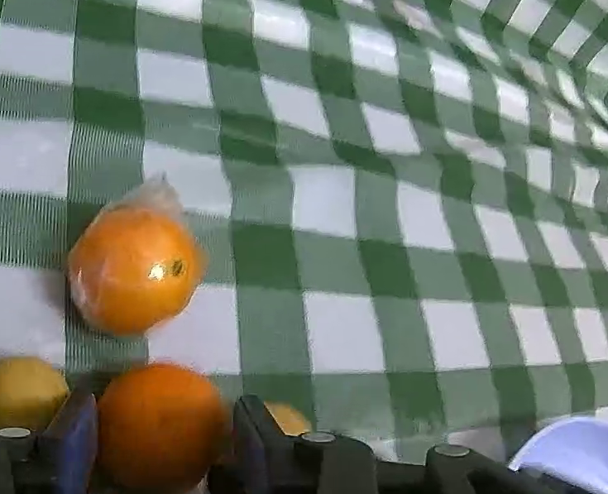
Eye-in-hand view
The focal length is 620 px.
Query: Is it the case that the spot at pixel (171, 6) lies farther from the camera than the spot at pixel (163, 368)? Yes or no?
Result: Yes
Query: Depth of the spot at pixel (320, 207) from the viewer? Round it.
Result: 26 cm
Query: what is distance of the spot at pixel (550, 296) to the camera
Round it.
Result: 32 cm
Query: Please report the distance between the lens and the spot at pixel (159, 71). Round it.
Result: 25 cm
Query: Estimate how far from the lens the spot at pixel (351, 4) is. Round it.
Result: 36 cm
